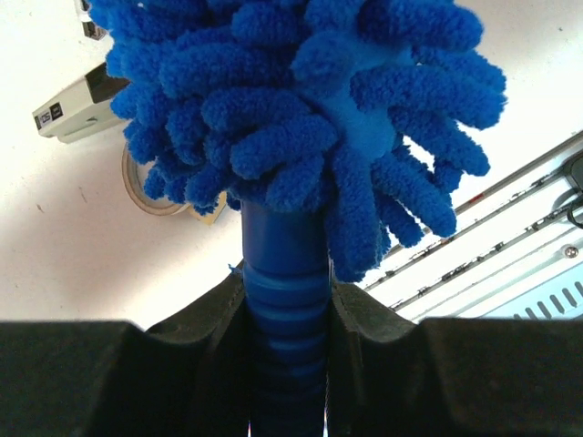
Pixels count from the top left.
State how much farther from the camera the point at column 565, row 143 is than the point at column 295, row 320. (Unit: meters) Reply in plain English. The point at column 565, row 143 is 0.194 metres farther back.
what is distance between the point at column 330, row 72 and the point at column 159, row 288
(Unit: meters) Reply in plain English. Around 0.345 metres.
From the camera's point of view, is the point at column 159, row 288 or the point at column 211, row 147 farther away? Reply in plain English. It's the point at column 159, row 288.
